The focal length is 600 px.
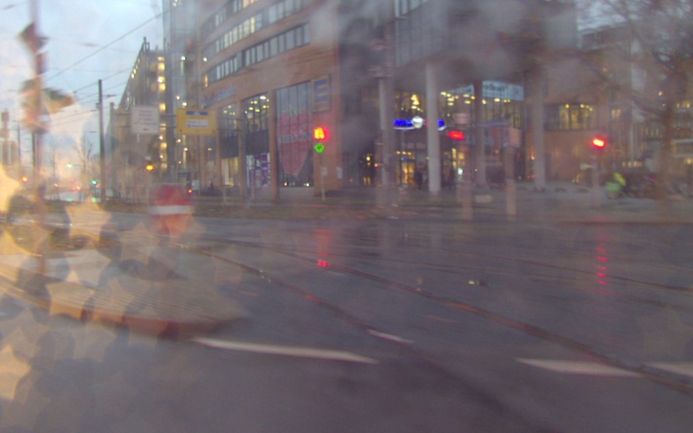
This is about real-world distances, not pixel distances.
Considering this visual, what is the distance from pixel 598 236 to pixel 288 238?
26.3 ft

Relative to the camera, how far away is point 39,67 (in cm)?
968

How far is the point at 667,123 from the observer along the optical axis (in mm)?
33645

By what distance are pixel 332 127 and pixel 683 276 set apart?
143ft

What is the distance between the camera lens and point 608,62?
3031 centimetres

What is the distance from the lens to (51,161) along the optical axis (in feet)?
186

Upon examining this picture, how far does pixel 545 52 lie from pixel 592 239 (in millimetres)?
25867

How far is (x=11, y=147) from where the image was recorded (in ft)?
78.0

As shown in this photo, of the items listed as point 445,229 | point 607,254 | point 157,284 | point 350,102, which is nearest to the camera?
point 607,254

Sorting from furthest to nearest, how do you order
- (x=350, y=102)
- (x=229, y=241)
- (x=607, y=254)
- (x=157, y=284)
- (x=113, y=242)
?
(x=350, y=102)
(x=157, y=284)
(x=113, y=242)
(x=607, y=254)
(x=229, y=241)

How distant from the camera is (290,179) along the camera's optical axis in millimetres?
57535

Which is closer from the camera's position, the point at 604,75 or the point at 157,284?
the point at 604,75

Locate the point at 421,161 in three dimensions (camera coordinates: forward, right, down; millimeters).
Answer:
(55349, 6857, -4968)

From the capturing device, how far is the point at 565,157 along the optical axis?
75.1m

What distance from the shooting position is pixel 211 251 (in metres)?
6.72

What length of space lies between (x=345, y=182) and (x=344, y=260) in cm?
4625

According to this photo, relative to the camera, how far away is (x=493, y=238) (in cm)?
1582

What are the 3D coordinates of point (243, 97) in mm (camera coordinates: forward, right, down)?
(64192, -11313, -12689)

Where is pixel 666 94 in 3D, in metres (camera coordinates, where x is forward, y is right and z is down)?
(33.76, 17.40, -6.50)

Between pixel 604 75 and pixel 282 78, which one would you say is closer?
pixel 604 75

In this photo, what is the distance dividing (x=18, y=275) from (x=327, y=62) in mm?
44288

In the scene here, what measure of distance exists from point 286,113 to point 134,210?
2290 centimetres
